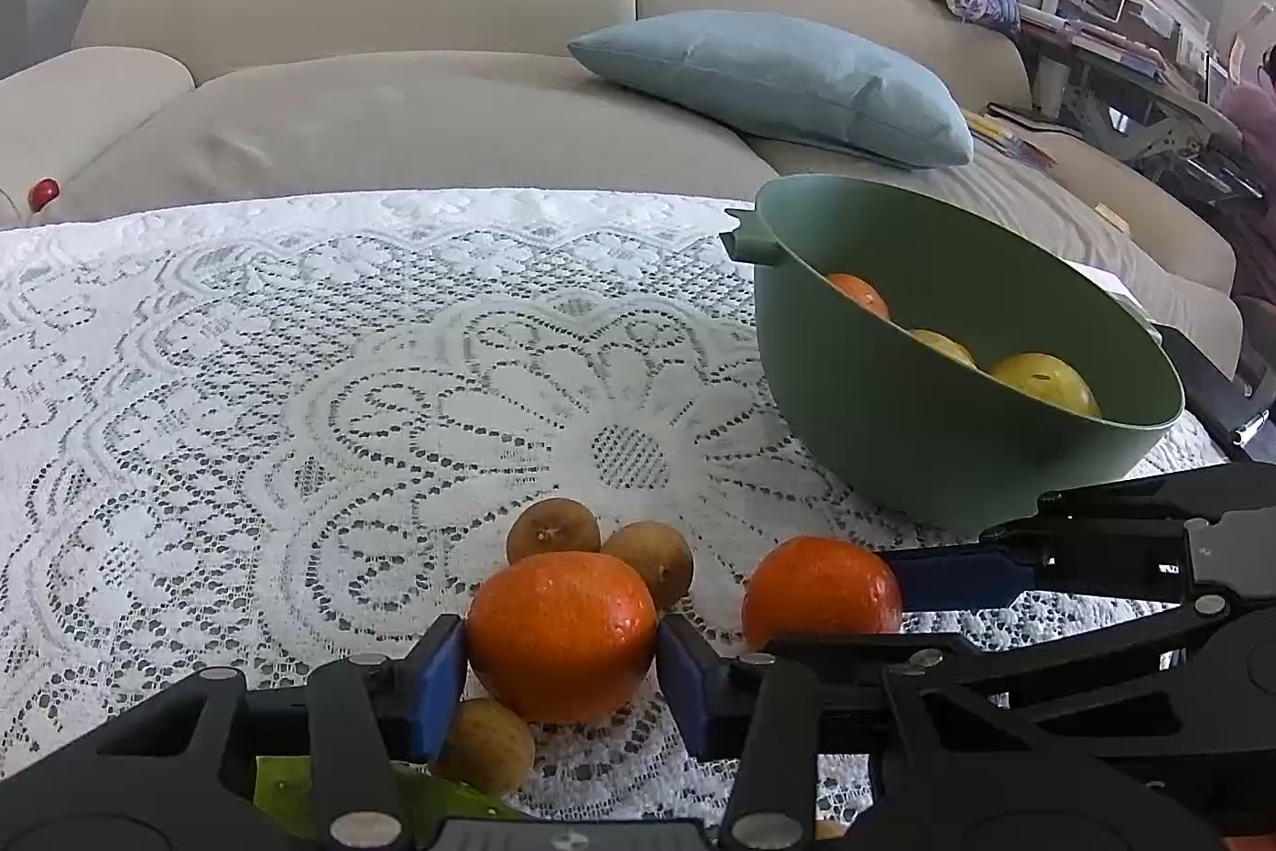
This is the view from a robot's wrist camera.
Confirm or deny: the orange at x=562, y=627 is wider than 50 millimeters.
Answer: no
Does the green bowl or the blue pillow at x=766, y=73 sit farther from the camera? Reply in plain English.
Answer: The more distant is the blue pillow.
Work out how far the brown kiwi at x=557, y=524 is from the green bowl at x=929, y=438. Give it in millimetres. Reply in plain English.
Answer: Somewhere around 115 millimeters.
